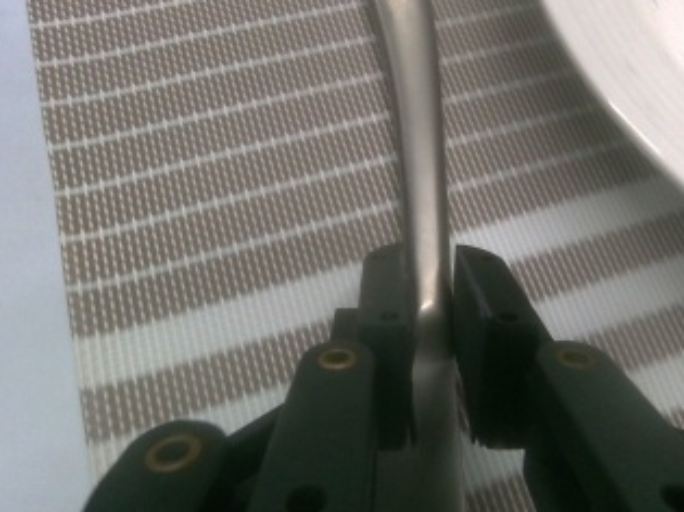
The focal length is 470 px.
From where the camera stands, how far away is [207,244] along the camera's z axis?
118mm

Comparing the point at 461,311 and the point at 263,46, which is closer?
the point at 461,311

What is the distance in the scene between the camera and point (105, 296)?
0.114 m

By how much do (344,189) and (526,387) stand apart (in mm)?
69

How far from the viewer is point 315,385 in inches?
2.55

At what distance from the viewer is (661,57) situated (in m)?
0.100

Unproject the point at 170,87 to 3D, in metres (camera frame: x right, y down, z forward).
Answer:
(-0.045, -0.045, 0.130)

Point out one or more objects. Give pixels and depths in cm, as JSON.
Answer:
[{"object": "placemat", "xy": [226, 159], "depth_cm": 12.4}, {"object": "flat steel handle", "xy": [422, 159], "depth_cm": 11.2}]

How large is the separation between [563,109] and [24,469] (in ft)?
0.513

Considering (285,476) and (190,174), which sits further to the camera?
(190,174)

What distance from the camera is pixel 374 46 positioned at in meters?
0.133

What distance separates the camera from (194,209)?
0.120 meters

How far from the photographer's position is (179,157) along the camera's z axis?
124 mm

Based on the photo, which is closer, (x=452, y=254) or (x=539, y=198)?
(x=452, y=254)

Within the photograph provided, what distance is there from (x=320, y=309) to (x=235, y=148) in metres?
0.048

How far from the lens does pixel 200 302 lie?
113mm

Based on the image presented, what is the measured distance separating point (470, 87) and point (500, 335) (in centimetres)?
8.4

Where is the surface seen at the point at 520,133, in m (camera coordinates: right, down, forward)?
(0.049, -0.034, 0.125)
